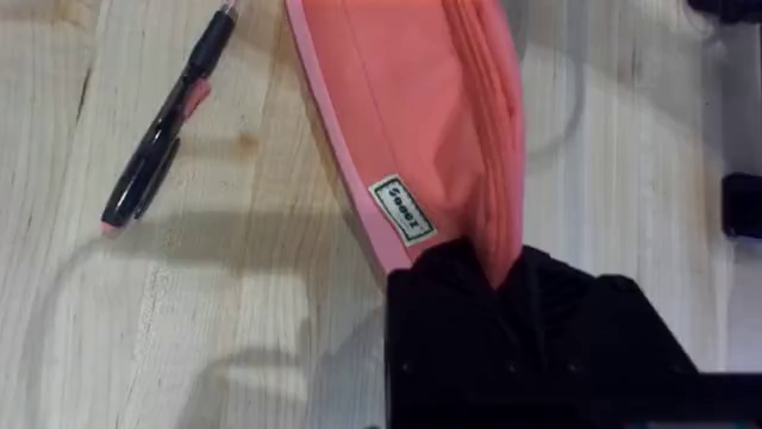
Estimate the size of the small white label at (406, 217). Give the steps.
Physical size ≈ 3.4 cm
Opposite edges: (382, 180), (422, 240)
Size in the image = √((422 - 382)² + (240 - 180)²) = 72 px
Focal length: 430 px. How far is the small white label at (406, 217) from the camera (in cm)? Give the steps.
Distance = focal length × physical size / size in the image = 430 × 3.4 / 72 = 20.3 cm
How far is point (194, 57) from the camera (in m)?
0.233
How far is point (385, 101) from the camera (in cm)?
20.1
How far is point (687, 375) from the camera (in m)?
0.104
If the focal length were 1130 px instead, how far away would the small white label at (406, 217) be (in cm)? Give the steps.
Distance = focal length × physical size / size in the image = 1130 × 3.4 / 72 = 53.4 cm
